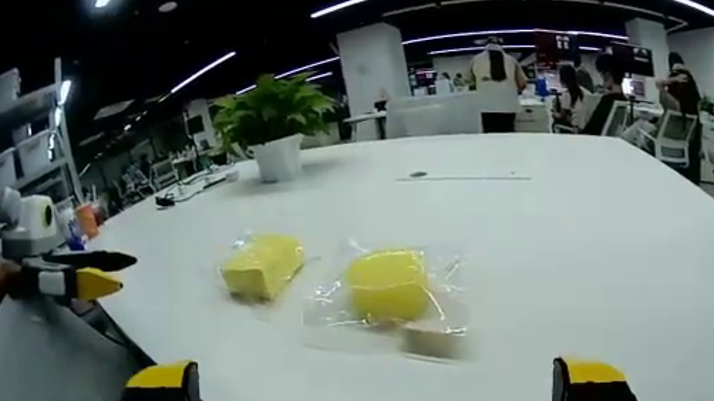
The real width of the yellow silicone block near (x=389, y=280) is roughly seven centimetres.
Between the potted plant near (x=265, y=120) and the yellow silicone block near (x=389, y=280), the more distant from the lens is the potted plant.
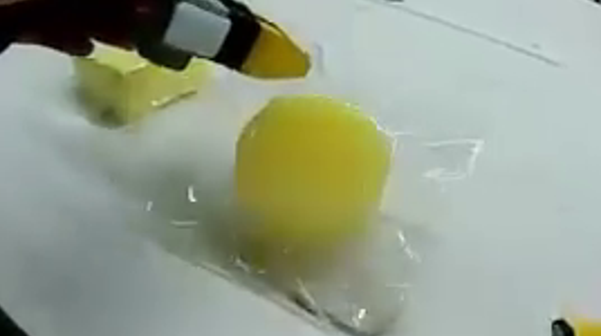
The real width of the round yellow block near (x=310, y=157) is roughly eight centimetres.
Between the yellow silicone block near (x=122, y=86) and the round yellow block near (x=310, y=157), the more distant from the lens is the yellow silicone block.
